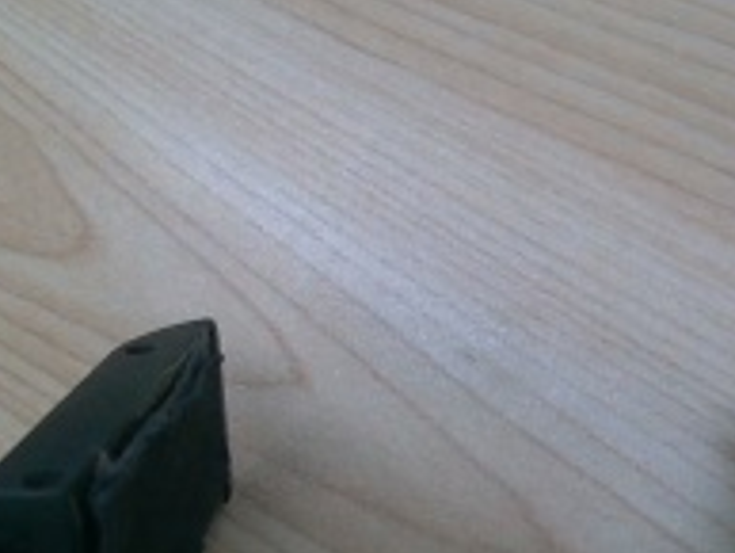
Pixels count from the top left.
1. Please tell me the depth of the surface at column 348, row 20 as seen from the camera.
5.9 inches.
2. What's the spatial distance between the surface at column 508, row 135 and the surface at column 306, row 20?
1.7 inches.
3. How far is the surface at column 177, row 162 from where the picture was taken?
5.3 inches.
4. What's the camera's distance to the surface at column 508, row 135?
5.2 inches.
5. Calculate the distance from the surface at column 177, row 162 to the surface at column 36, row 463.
3.1 inches.
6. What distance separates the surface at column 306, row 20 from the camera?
5.9 inches.
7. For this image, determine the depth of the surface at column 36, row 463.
2.5 inches.
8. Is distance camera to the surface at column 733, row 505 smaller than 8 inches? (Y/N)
Y.
